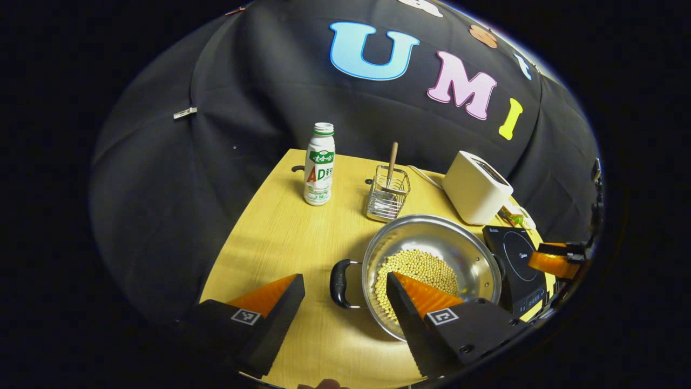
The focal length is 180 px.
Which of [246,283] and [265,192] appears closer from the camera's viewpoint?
[246,283]

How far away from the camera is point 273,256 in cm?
26.2

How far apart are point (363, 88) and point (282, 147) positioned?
1.303 ft

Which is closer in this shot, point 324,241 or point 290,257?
point 290,257

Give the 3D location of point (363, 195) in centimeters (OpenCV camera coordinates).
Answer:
(4.6, -0.7, 45.0)

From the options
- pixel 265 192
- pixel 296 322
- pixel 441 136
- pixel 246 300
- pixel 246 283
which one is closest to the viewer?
pixel 246 300

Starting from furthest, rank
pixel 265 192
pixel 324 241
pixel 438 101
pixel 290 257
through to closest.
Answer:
pixel 438 101 > pixel 265 192 > pixel 324 241 > pixel 290 257

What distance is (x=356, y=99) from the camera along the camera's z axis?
0.53 metres

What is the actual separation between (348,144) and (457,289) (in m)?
0.64

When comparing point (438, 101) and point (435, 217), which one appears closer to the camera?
point (435, 217)

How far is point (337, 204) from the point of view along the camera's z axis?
1.326 ft

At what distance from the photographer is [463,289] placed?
0.23m

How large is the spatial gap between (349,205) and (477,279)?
34.9cm

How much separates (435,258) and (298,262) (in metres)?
0.27

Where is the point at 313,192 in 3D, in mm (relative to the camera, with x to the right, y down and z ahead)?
(-68, -12, 362)

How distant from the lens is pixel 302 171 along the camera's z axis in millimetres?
494

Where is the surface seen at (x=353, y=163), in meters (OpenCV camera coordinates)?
(0.027, -0.133, 0.587)

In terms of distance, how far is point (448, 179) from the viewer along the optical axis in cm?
53.4

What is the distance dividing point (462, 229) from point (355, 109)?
0.55 m

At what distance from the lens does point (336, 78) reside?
0.46 metres

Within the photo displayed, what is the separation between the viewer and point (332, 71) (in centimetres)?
44.2

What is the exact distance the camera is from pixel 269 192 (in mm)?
392

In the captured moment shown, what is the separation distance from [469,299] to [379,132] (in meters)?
0.67
